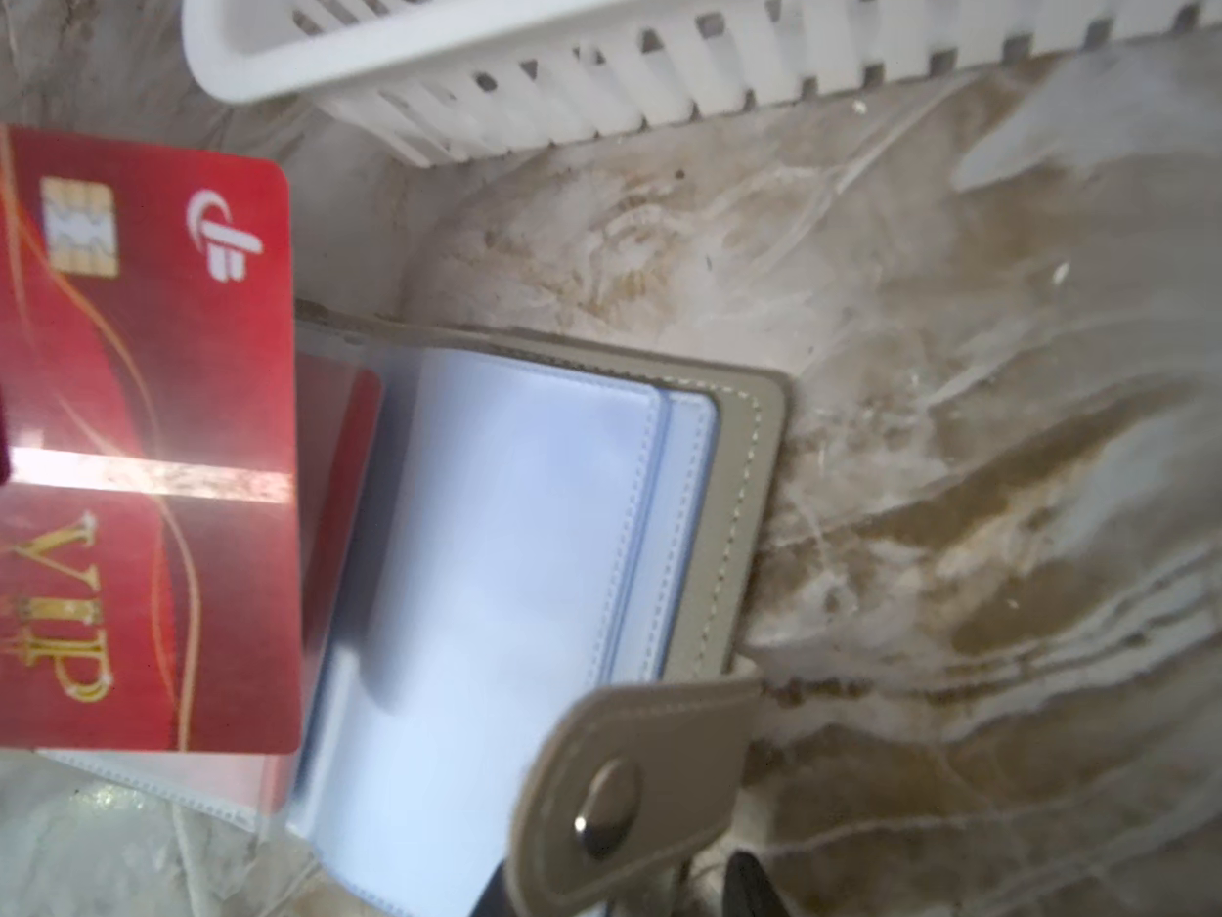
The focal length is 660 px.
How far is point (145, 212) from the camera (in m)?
0.087
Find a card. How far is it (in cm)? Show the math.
Pixel: (84, 266)
Edge pixels: (64, 134), (78, 748)
Size in pixels = sqrt((78 - 64)^2 + (748 - 134)^2) = 614 px
Real size: about 8.3 cm
Distance = focal length * real size / size in pixels = 660 * 8.3 / 614 = 8.9 cm
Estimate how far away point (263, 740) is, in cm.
10.9
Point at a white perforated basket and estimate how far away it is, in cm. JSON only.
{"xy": [481, 46], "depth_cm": 9.1}
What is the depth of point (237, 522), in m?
0.098
